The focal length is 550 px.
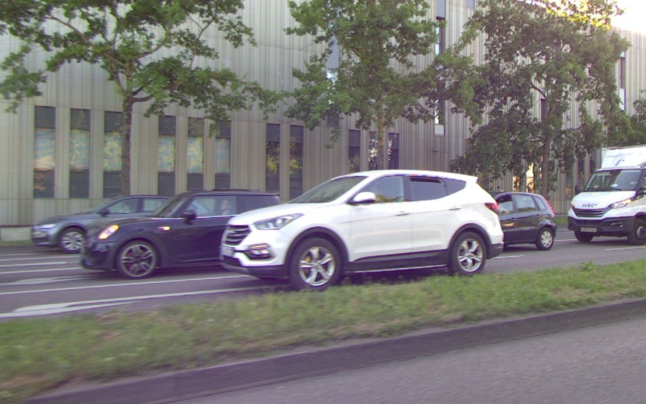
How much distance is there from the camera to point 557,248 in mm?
12521

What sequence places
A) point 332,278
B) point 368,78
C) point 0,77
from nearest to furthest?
point 332,278 → point 0,77 → point 368,78

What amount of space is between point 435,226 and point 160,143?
19842mm

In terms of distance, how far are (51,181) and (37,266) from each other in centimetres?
1481

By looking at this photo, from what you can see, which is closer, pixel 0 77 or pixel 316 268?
pixel 316 268

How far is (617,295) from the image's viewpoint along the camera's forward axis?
6.19 meters

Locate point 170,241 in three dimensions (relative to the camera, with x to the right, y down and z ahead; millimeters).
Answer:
(-2550, 628, 9483)

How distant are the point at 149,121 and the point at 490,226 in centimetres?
1984

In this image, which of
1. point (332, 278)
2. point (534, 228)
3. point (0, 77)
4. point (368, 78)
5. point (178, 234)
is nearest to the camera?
point (332, 278)

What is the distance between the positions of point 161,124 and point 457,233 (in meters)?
19.9

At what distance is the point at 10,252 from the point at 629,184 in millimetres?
16061

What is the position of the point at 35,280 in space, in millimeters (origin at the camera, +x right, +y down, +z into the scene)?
(-4215, 1102, 8452)

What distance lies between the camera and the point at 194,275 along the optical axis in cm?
869

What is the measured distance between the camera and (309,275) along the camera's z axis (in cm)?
732

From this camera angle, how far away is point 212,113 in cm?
2166

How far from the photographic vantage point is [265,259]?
7.17 meters

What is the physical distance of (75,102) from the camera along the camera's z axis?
78.2 feet

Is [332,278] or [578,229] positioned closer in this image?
[332,278]

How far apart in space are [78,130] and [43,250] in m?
12.2

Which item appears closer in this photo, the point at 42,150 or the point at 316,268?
the point at 316,268

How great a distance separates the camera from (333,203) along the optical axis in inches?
297

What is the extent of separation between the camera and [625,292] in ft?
20.7

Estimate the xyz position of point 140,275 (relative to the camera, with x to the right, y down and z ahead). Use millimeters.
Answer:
(-2899, 1112, 9037)
